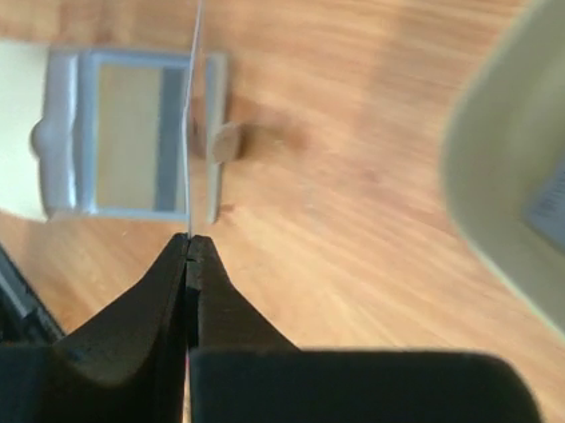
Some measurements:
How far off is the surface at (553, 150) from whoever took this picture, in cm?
Roughly 20.6 cm
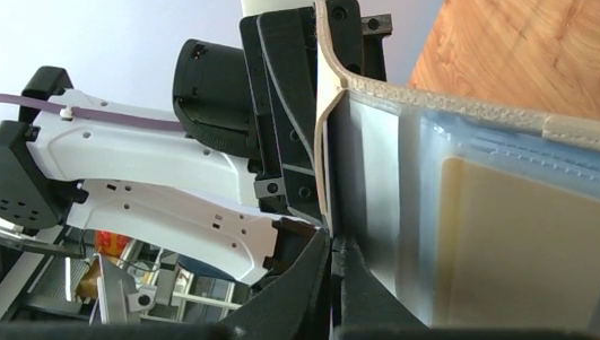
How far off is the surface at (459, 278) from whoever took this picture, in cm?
Roughly 12.2 cm
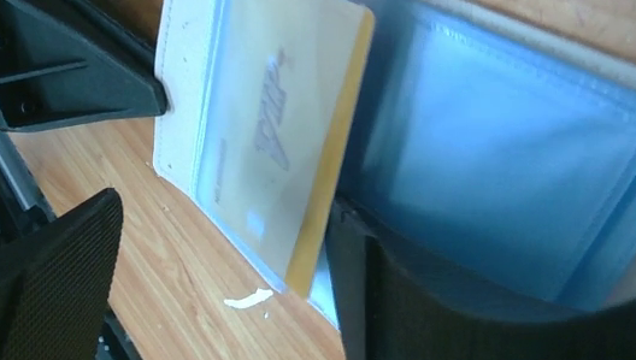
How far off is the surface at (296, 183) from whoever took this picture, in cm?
Roughly 14.1 cm
